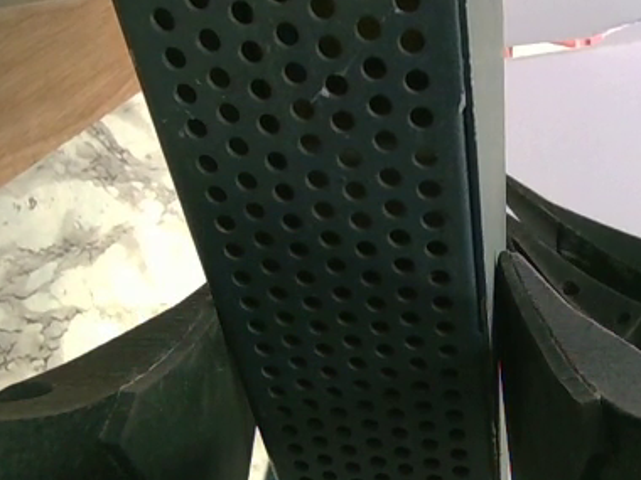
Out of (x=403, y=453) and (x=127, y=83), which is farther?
(x=127, y=83)

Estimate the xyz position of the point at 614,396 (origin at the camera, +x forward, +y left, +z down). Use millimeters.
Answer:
(70, -32, 17)

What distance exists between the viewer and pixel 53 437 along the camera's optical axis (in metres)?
0.064

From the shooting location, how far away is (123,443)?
0.078 metres

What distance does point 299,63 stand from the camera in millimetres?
84

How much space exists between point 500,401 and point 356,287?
1.60 inches

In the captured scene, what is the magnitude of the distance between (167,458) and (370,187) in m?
0.044

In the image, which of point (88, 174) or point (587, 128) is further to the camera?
point (587, 128)

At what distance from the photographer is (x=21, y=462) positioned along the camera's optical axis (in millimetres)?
59

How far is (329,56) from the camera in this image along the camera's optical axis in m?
0.084

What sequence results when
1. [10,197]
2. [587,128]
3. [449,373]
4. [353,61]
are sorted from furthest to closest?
[587,128], [10,197], [449,373], [353,61]

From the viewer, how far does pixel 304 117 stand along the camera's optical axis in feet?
0.293

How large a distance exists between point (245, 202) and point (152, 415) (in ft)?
0.103

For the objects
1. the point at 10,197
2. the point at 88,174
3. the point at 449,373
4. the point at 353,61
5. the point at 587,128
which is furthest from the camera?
the point at 587,128

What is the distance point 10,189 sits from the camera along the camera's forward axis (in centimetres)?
43.4

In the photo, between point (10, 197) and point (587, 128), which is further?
point (587, 128)

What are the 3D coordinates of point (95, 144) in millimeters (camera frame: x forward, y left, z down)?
(506, 164, -72)

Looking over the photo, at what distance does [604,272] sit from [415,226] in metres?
0.281

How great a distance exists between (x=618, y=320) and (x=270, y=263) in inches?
10.37

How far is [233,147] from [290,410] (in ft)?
0.171

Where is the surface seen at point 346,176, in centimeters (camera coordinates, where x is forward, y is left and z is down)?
(9.3, -0.4, -0.9)

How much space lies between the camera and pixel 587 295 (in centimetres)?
33.0

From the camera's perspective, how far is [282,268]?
0.105 m
